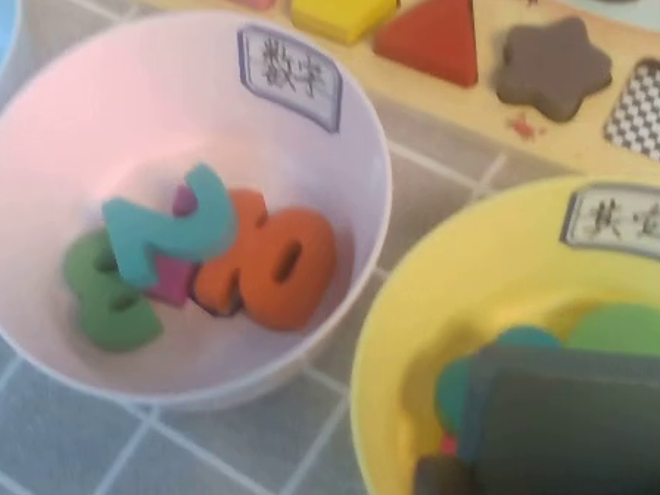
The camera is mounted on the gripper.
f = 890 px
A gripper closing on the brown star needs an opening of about 3 cm.
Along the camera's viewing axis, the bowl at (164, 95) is 29 cm out.
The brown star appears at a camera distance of 28 cm.
